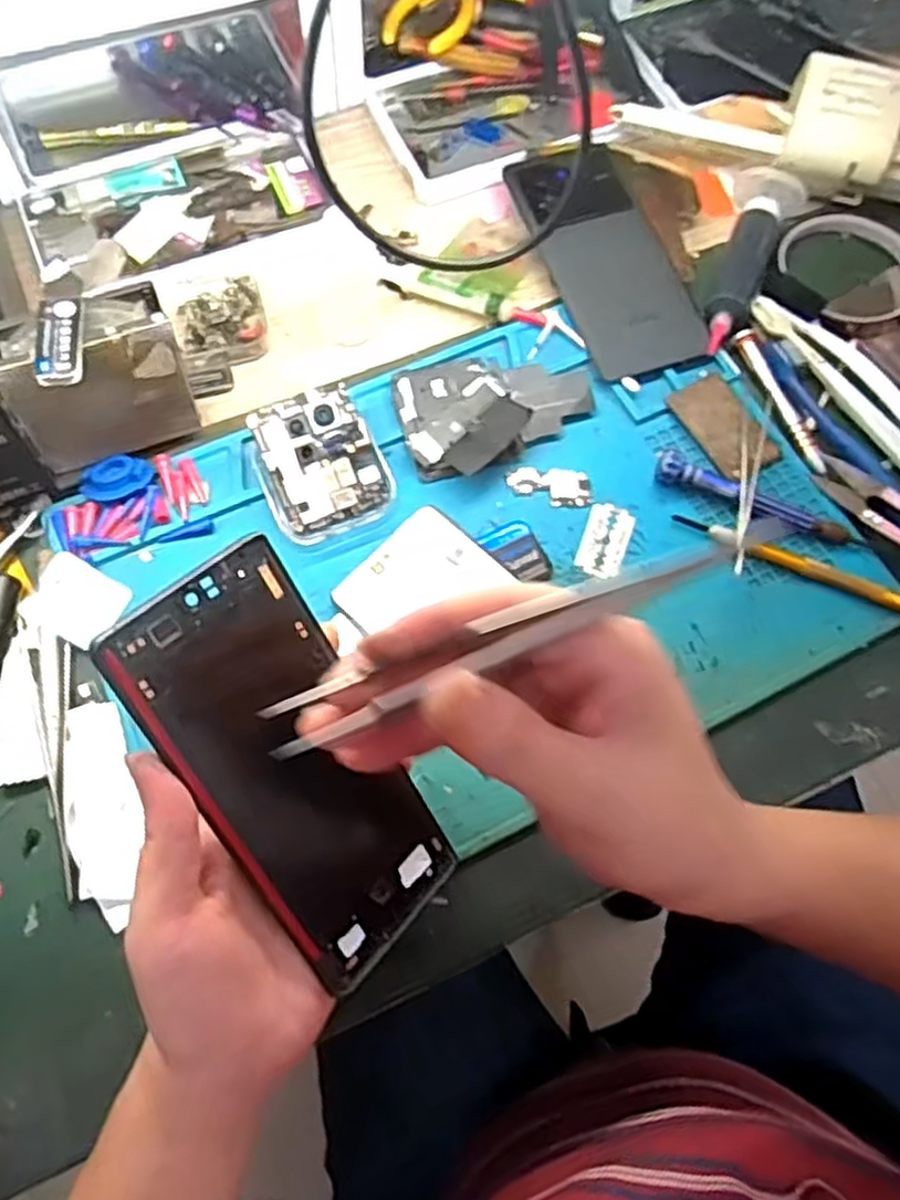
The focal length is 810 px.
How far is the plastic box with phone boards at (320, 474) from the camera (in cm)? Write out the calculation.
Edges: (296, 395), (350, 528)
Real size: about 7.4 cm
Apparent size = sqrt((350 - 296)^2 + (528 - 395)^2) = 144 px
Distance = focal length * real size / apparent size = 810 * 7.4 / 144 = 41.6 cm
